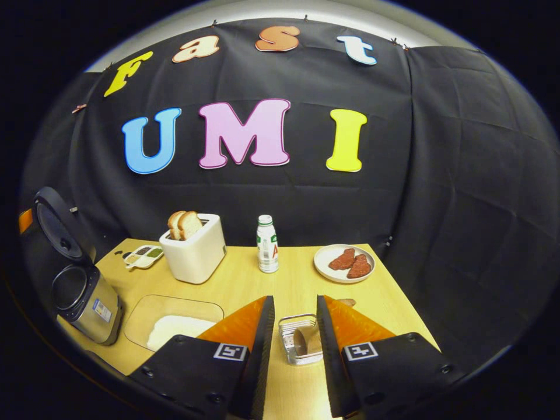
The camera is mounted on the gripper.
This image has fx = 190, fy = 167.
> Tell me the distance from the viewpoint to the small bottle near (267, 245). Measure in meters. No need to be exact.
0.54
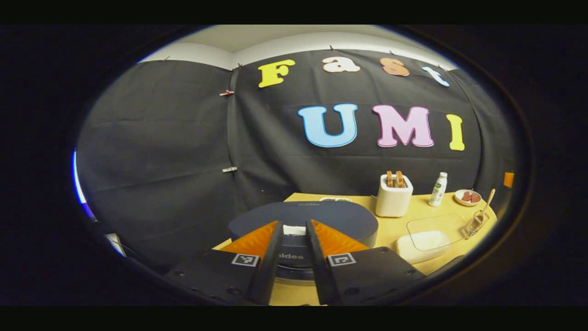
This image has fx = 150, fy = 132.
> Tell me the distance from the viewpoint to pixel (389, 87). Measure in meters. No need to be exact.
0.59
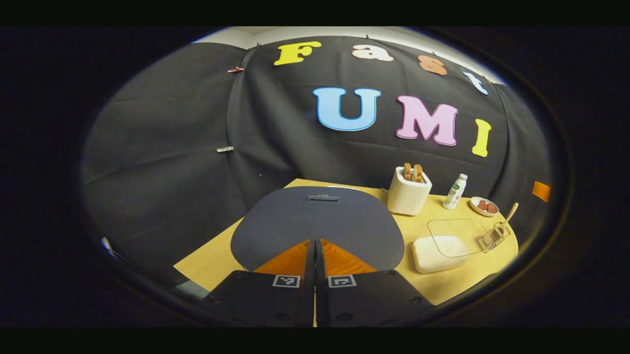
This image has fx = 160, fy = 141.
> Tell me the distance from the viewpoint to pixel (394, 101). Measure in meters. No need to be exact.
0.62
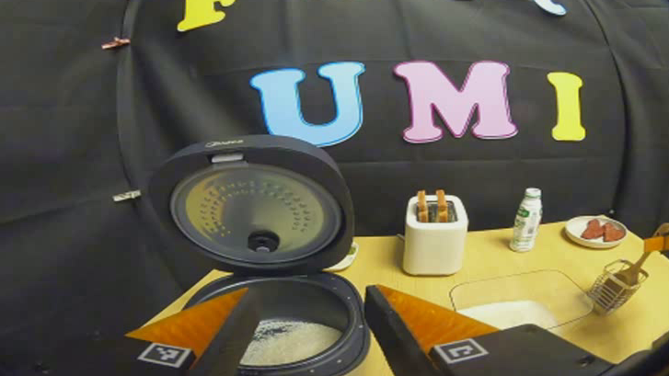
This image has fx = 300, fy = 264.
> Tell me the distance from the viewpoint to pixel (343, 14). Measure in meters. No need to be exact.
0.75
